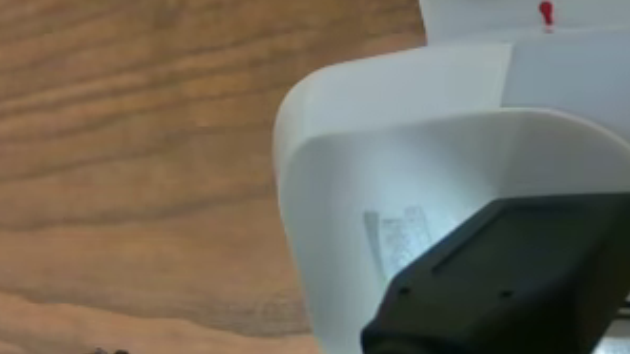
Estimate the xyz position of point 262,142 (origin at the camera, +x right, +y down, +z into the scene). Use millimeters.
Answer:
(-12, -9, 170)

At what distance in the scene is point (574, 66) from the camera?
6.9 cm

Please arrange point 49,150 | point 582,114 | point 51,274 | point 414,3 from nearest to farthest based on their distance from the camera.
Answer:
1. point 582,114
2. point 414,3
3. point 49,150
4. point 51,274

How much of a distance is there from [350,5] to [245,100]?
1.53 inches

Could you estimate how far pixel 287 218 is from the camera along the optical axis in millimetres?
94

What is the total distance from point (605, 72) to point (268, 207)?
0.12 metres

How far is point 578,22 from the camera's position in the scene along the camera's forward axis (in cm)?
9.2

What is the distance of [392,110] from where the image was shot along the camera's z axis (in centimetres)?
7.9

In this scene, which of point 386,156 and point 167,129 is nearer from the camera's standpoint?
point 386,156

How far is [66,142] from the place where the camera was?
213 mm

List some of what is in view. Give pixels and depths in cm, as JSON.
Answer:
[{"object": "white plug", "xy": [620, 165], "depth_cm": 6.3}]

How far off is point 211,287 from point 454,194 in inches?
5.21

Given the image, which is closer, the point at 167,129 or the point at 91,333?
the point at 167,129

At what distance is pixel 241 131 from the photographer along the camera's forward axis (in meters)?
0.17

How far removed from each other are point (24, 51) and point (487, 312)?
0.20m

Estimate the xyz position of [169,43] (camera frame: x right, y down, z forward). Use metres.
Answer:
(-0.035, -0.033, 0.177)

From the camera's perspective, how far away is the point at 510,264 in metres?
0.05

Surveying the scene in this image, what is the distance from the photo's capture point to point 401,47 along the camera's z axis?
5.49 inches
